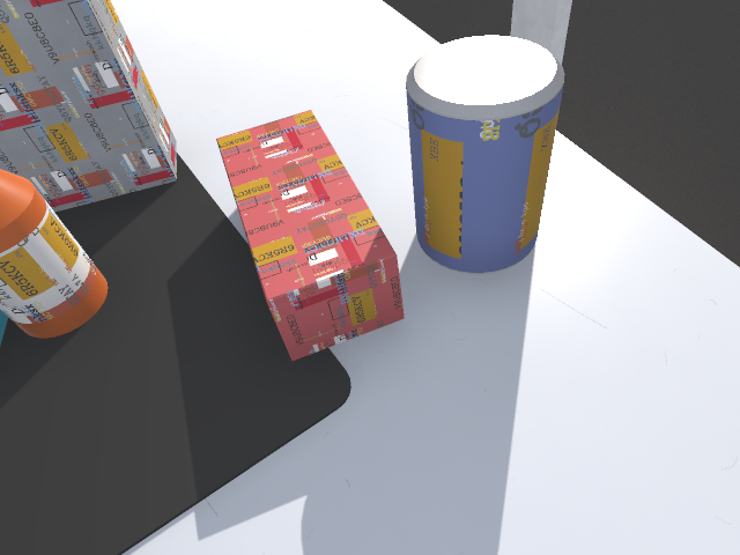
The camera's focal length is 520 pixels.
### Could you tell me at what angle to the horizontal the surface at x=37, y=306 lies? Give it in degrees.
90 deg

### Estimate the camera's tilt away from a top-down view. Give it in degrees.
42 deg

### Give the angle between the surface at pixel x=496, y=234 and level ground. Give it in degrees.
90 deg

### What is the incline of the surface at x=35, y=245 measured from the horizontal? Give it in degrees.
90 deg

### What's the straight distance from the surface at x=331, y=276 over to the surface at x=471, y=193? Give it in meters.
0.081 m

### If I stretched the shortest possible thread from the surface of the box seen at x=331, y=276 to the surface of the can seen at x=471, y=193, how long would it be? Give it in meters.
0.030 m

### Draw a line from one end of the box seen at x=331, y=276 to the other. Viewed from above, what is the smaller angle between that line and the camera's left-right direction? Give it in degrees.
69 deg

